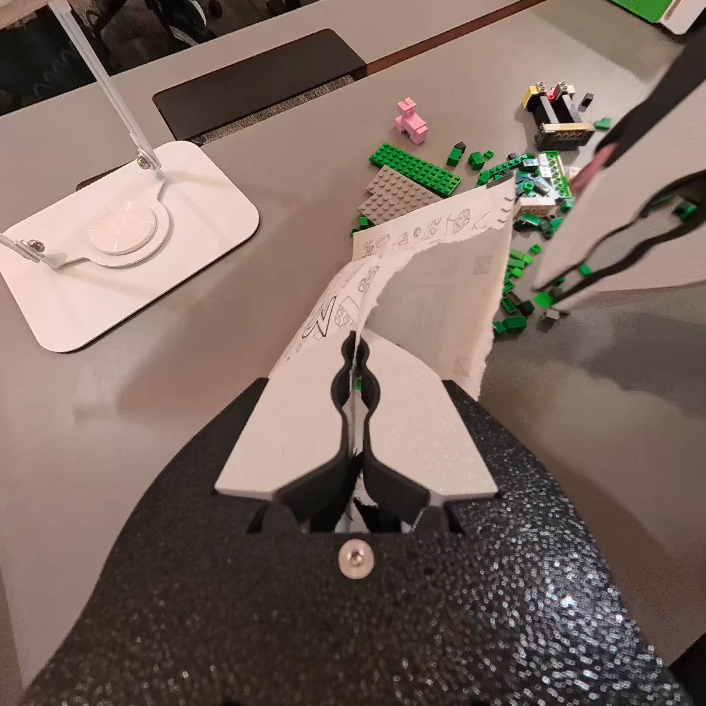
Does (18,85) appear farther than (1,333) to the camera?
Yes

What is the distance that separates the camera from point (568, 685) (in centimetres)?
3.8

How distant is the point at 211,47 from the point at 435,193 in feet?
1.221

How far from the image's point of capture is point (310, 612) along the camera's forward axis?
0.044 metres

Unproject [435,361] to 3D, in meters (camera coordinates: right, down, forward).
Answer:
(0.038, 0.004, 0.136)

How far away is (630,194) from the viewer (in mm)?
126

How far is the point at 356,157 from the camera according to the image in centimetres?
32.6

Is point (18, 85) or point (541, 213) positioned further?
point (18, 85)

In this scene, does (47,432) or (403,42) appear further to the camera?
(403,42)

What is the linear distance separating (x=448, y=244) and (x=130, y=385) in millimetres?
268

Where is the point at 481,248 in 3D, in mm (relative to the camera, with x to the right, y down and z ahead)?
(51, -42, 117)

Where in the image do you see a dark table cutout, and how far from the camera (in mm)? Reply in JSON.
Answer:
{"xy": [260, 76], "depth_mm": 373}

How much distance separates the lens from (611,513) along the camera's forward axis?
211 millimetres

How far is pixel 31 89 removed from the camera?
1.210 metres

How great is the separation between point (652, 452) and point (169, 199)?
1.588ft

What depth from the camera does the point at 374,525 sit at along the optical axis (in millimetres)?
211

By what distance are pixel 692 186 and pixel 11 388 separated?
45.8 centimetres

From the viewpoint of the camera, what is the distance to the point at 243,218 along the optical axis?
0.978 ft

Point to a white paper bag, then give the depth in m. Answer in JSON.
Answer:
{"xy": [439, 275], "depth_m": 0.125}

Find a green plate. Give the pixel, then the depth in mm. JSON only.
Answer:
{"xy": [414, 168], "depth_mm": 314}
